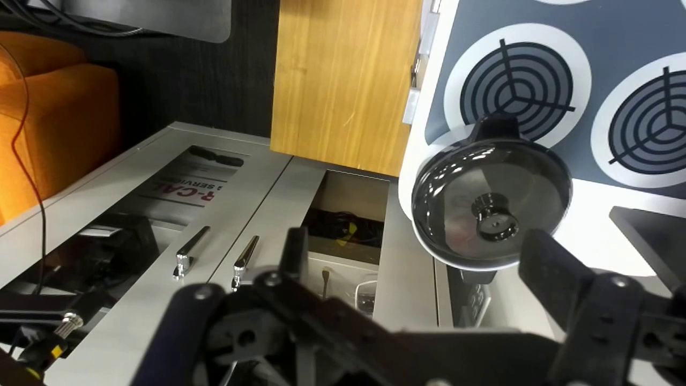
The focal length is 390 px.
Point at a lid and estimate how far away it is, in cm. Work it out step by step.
Location: (491, 193)
Endpoints: (428, 249), (546, 148)
Span in pixels = √((546 − 428)² + (249 − 148)²) = 155 px
Real span ≈ 12.2 cm
Distance = focal length × real span / span in pixels = 390 × 12.2 / 155 = 30.7 cm
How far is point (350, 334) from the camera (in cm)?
8.6
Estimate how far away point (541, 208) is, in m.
0.296
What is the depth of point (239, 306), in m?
0.112
